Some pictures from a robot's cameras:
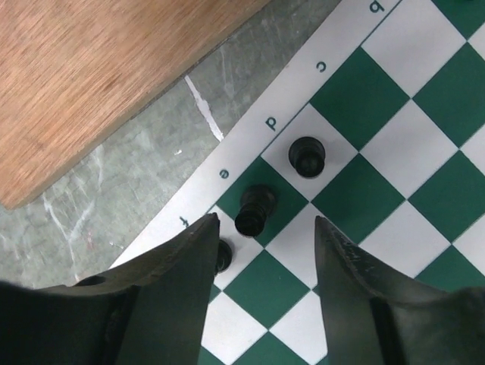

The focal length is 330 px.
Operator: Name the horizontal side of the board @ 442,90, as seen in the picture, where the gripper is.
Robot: Left.
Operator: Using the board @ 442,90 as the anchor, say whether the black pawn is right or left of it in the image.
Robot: Left.
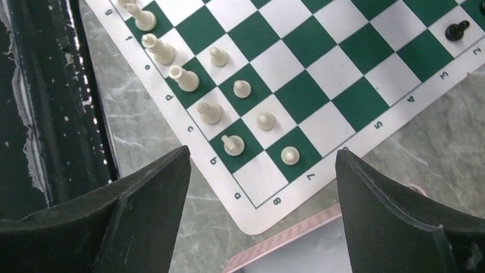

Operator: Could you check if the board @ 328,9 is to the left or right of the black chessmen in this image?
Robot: Left.
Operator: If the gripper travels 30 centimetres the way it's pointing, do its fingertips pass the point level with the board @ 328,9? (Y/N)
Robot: Y.
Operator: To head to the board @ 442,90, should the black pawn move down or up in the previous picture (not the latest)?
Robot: Up.
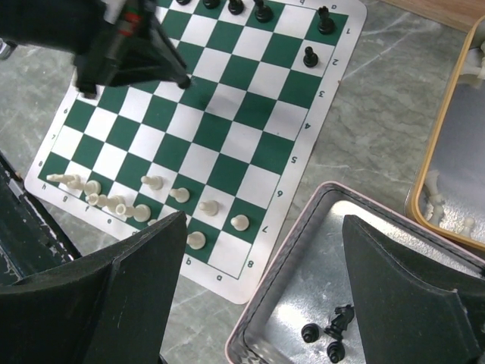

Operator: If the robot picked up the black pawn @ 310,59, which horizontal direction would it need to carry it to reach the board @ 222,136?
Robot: Left.
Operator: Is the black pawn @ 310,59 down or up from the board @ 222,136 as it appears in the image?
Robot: Up.
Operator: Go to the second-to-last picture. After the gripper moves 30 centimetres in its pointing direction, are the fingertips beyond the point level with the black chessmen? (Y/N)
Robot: Y.
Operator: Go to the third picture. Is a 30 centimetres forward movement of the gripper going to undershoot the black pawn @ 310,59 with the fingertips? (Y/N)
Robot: N.
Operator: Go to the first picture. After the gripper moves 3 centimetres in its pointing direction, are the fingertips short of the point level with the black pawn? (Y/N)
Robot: N.
